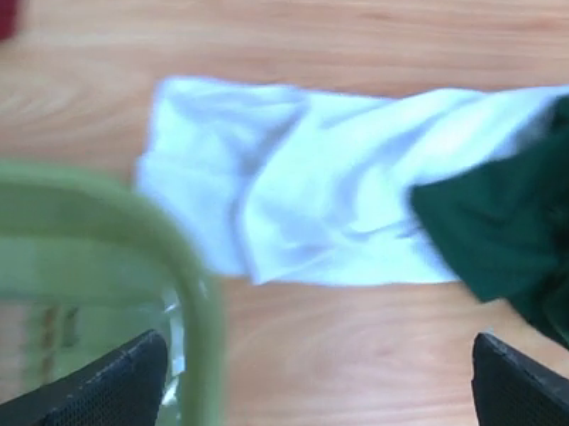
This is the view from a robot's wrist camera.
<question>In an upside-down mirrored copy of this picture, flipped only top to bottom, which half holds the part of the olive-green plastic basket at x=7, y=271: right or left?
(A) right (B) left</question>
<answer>(B) left</answer>
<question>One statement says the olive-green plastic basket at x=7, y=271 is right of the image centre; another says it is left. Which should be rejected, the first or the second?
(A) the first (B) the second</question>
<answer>(A) the first</answer>
